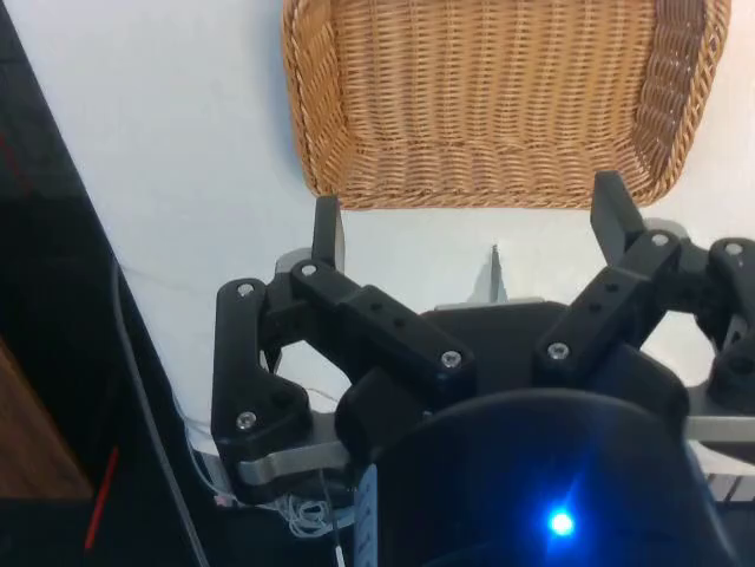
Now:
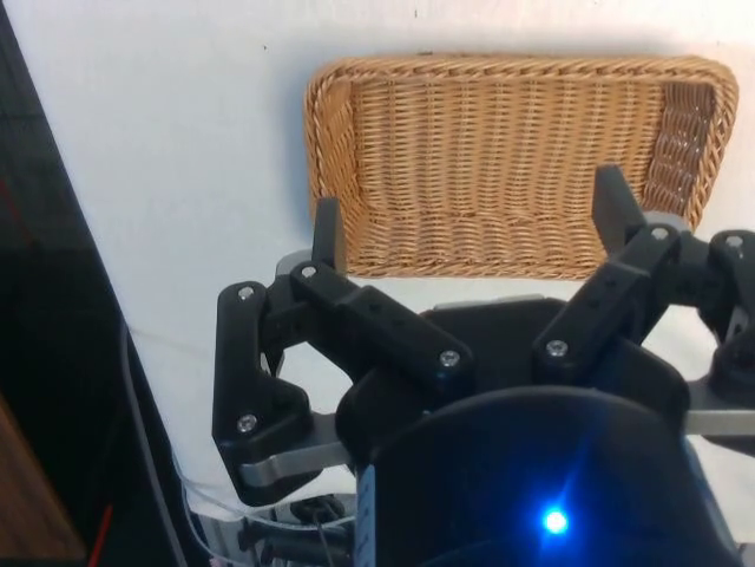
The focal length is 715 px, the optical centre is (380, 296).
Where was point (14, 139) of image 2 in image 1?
[8, 86]
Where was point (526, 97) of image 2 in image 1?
[514, 16]
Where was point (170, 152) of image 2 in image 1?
[151, 83]
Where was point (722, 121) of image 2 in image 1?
[714, 36]
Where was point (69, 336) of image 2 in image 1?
[71, 283]
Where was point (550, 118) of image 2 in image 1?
[539, 38]
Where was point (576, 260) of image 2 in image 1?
[566, 188]
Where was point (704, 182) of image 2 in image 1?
[696, 103]
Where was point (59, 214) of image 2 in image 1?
[56, 162]
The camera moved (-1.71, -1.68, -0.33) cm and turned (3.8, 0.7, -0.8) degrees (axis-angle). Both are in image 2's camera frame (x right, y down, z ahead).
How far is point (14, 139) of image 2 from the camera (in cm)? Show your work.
Match in image 1: (8, 86)
Lens distortion: small
Without the rotation = (8, 86) rotated by (-3.8, -0.7, 0.8) degrees = (6, 130)
Parallax in y = 130 - 139 = -9 px, too small to triangulate
Depth by eye: about 145.3 cm
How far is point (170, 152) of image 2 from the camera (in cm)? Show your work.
Match in image 1: (151, 83)
Lens distortion: small
Without the rotation = (151, 83) rotated by (-3.8, -0.7, 0.8) degrees = (148, 130)
Parallax in x = 148 - 170 = -22 px
Pixels from centre = 148 - 380 = -232 px
Depth = (focal length * move right - pixels from centre * move ahead) / parallax = (715 * (-1.71) - (-232) * (-0.33)) / (-22) = (-1222.65 - 76.56) / (-22) = -1299.21 / (-22) = 59.1 cm
